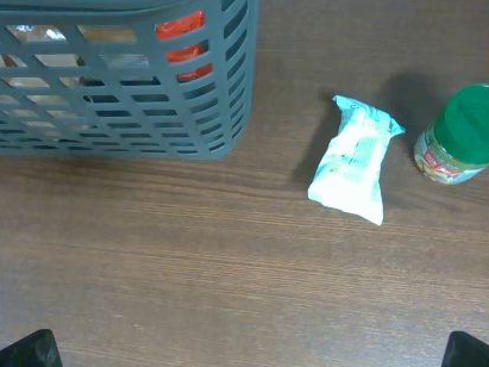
**Consider two statements: the white pouch at (353, 174) is to the right of the green-lidded jar at (470, 131), and the white pouch at (353, 174) is to the left of the green-lidded jar at (470, 131). Which statement fails, the second claim or the first claim?**
The first claim

**Seen from the camera, in which direction would pushing the green-lidded jar at (470, 131) sideways never bring it nearer to the white pouch at (353, 174): right or left?**
Right

